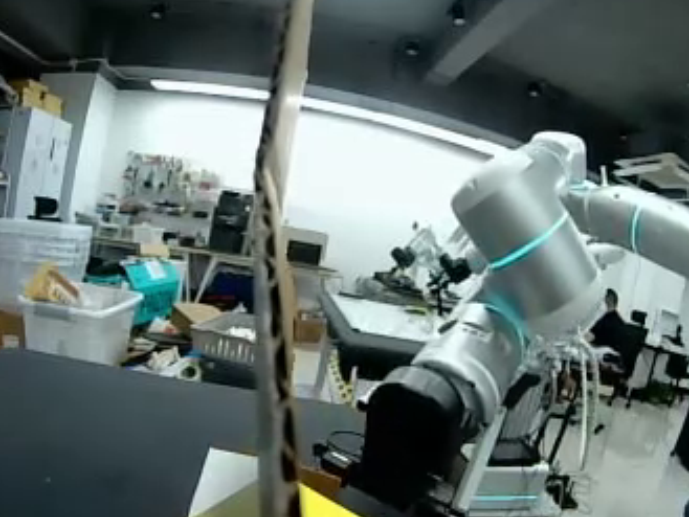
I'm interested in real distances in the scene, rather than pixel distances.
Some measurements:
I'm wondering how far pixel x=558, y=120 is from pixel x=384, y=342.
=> I get 15.8 ft.
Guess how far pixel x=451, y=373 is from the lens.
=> The depth is 1.2 ft.
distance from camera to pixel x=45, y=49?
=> 12.2 ft.
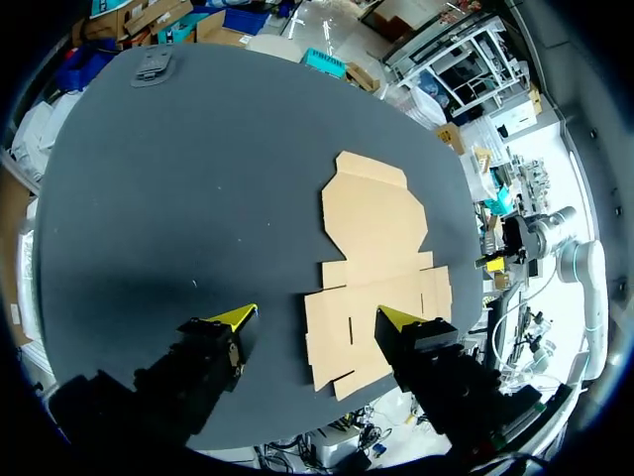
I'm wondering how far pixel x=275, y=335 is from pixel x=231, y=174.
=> I get 0.7 ft.
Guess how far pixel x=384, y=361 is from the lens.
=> The depth is 1.0 ft.
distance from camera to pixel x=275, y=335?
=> 0.7 ft.
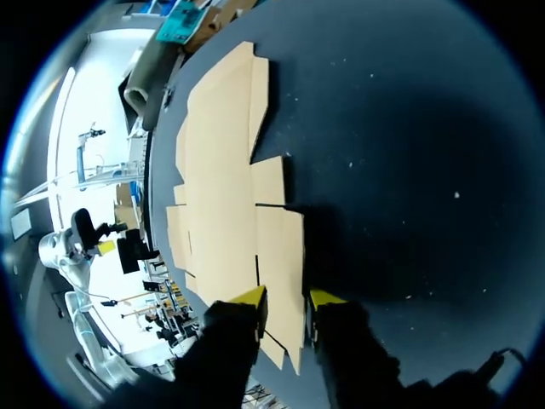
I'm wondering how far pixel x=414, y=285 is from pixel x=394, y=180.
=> I get 0.2 ft.
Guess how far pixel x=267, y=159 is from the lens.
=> The depth is 0.5 ft.
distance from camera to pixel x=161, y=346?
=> 9.1 ft.
